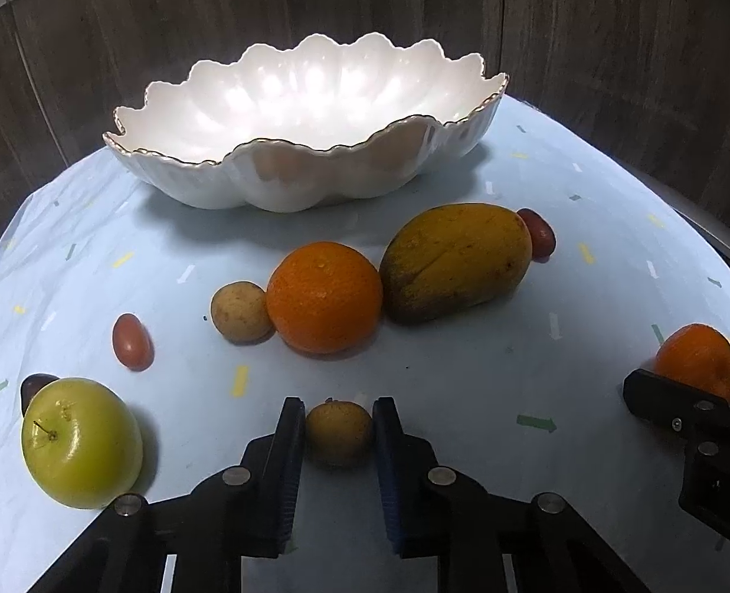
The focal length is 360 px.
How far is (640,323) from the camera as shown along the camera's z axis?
0.149 metres

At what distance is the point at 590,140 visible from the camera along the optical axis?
38.5 cm

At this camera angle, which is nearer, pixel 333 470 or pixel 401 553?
pixel 401 553

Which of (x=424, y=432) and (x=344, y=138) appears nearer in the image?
(x=424, y=432)

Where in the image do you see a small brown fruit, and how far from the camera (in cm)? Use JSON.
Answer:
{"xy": [338, 433], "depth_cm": 10.7}

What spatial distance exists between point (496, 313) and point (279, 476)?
119 mm

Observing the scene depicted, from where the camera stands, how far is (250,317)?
5.58 inches

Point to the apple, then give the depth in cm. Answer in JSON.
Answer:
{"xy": [81, 442], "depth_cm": 8.2}

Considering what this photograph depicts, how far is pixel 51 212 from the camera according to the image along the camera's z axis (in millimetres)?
241

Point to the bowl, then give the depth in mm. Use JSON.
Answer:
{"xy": [284, 175], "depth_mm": 146}

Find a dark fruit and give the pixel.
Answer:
(37, 387)

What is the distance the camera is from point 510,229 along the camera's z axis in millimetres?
147

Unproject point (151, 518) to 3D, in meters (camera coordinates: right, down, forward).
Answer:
(-0.047, 0.050, 0.060)

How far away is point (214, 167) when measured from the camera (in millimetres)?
143

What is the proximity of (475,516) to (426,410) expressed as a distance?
67mm

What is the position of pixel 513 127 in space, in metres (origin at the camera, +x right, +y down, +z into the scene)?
(0.139, -0.157, 0.292)

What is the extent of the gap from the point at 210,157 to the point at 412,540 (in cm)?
28.7

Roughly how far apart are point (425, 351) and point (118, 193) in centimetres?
27.5

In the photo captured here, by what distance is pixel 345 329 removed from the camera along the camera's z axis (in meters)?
0.133

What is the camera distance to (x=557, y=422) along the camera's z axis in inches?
4.79

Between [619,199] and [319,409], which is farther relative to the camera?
[619,199]
